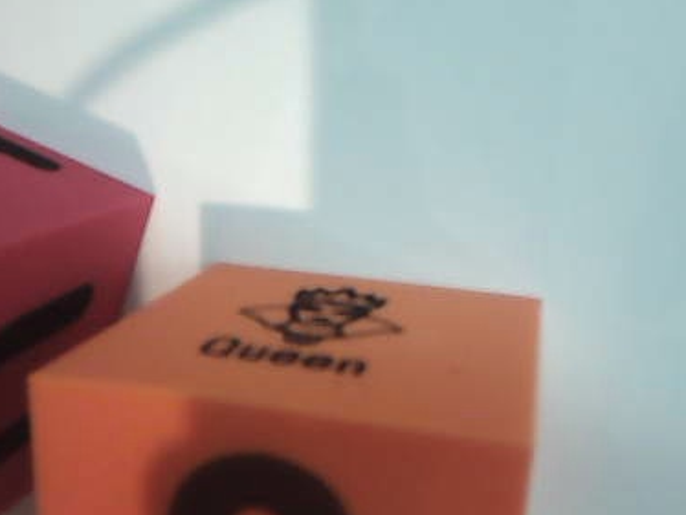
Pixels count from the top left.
3D dist the spot at pixel (408,464) to the spot at pixel (406,394) - 9 mm
the spot at pixel (408,464) camera range - 81 mm
true distance the spot at pixel (57,35) to the spot at pixel (142,143) - 21 mm
the spot at pixel (74,405) camera range - 87 mm
depth order the spot at pixel (202,460) vs the spot at pixel (142,143) - farther - the spot at pixel (142,143)
the spot at pixel (57,35) rearward offset from the spot at pixel (406,394) - 47 mm
estimated 3D distance, the spot at pixel (648,224) to the spot at pixel (74,405) - 81 mm
lens-to-spot at pixel (648,224) distance - 120 mm
